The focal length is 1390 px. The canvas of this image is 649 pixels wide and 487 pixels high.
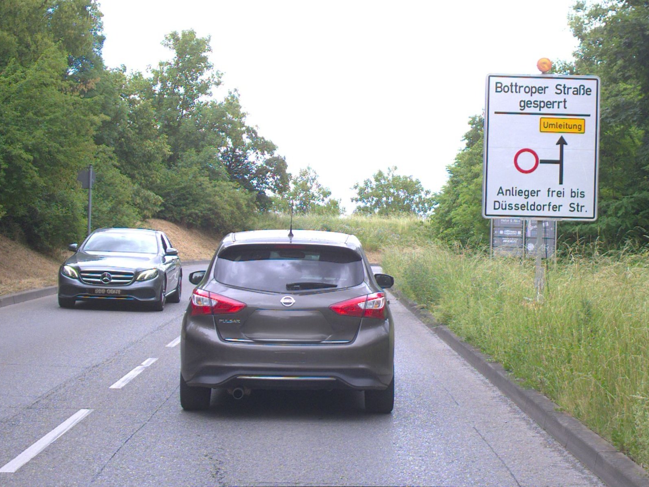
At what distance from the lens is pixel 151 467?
896 cm

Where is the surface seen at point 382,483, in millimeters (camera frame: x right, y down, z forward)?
(354, 1465, 8533)

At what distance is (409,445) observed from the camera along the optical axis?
10.1 m

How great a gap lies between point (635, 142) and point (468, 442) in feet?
75.5

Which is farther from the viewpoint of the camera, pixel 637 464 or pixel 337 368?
pixel 337 368

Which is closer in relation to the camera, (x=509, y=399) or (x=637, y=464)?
(x=637, y=464)

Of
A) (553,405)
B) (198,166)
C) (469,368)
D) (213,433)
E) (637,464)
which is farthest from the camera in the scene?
(198,166)

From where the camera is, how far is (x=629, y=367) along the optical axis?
9647 mm

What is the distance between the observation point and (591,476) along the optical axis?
8.97 meters

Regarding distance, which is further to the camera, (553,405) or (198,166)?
(198,166)

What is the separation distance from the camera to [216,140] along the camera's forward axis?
73319 millimetres

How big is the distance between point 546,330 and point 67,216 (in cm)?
2805

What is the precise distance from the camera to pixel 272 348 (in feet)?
35.4

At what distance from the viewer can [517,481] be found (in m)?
8.75

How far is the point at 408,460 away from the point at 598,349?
229 cm

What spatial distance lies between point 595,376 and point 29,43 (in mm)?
25549

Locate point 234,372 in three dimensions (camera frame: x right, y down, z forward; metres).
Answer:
(-0.70, 1.00, 10.82)

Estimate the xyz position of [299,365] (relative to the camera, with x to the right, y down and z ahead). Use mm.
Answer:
(-192, 936, 10712)

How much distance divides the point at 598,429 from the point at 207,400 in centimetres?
318

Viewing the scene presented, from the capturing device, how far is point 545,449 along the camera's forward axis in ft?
32.7

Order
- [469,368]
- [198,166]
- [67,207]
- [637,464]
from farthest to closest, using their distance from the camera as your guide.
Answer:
[198,166] → [67,207] → [469,368] → [637,464]

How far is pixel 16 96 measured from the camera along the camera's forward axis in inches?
1263

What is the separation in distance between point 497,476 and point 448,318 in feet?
40.5
